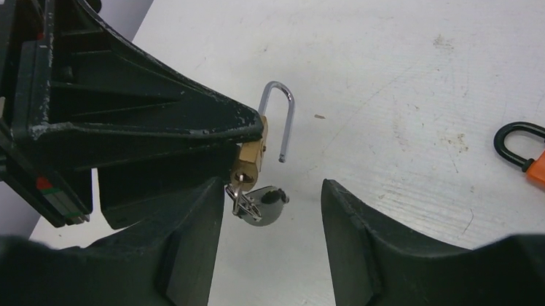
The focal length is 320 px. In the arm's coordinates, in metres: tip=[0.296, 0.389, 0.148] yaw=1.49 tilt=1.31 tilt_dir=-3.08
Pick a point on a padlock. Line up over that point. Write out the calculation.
Padlock: pixel (251, 161)
Where the gripper would land: (271, 186)
Error right in the image ≈ 0.001 m
Error up in the image ≈ 0.005 m
Image right, in the arm's axes = (cos(yaw), sin(yaw)) = (cos(1.49), sin(1.49)) = (0.081, 0.997)
Image up, in the arm's axes = (-sin(yaw), cos(yaw)) = (-0.997, 0.081)
Move = error right × image right + error up × image up = 0.001 × (0.081, 0.997) + 0.005 × (-0.997, 0.081) = (-0.005, 0.001) m
Goal = tip + move = (0.296, 0.389) + (-0.005, 0.001) = (0.291, 0.390) m
Length of the move = √((-0.005)² + 0.001²) = 0.005 m
Lined up before the move (within 0.02 m)? 0.005 < 0.02, so yes
